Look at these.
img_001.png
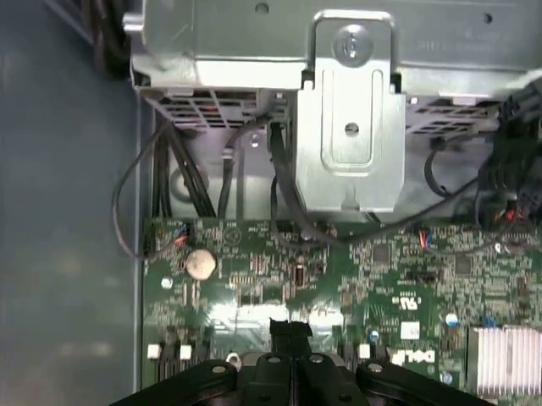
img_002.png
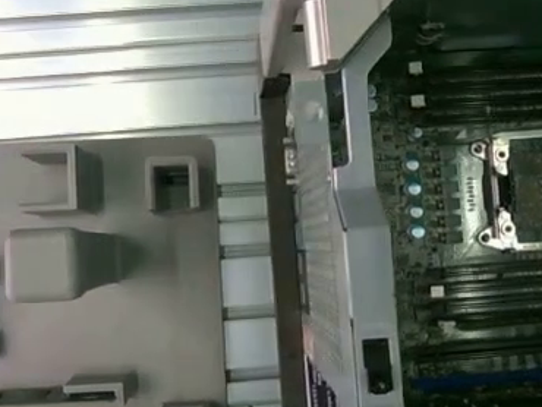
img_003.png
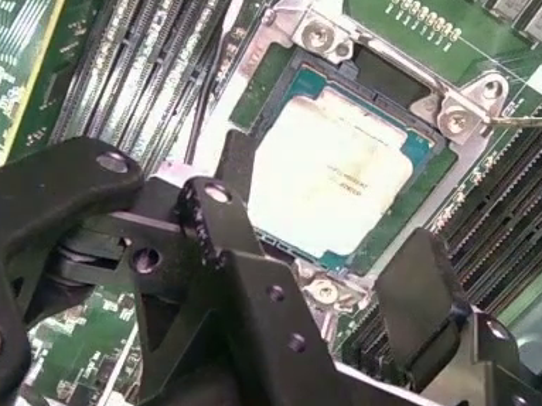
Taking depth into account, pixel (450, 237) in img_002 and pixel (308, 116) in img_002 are 14.1 centimetres apart.
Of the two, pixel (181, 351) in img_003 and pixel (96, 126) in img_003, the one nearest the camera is pixel (181, 351) in img_003.
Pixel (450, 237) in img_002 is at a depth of 36.4 centimetres.
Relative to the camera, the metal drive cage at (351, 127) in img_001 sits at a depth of 15.0 centimetres.
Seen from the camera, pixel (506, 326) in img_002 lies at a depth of 36.4 centimetres.
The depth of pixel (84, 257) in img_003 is 10.4 centimetres.
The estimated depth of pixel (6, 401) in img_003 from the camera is 6.1 centimetres.
